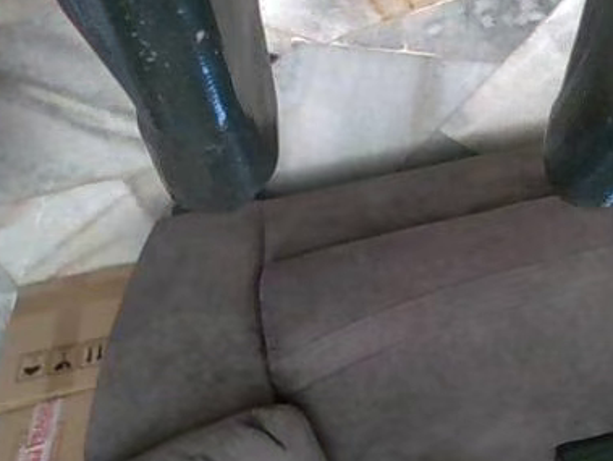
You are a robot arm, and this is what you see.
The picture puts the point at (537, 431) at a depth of 834 millimetres.
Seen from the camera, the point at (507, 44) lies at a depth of 923 millimetres.
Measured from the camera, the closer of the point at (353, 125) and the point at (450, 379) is the point at (450, 379).
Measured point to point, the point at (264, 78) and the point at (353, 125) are 940 millimetres apart.
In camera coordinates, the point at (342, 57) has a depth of 925 millimetres.
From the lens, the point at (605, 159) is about 80 millimetres away.
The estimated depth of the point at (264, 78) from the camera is 91 millimetres.
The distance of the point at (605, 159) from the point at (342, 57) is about 880 millimetres.
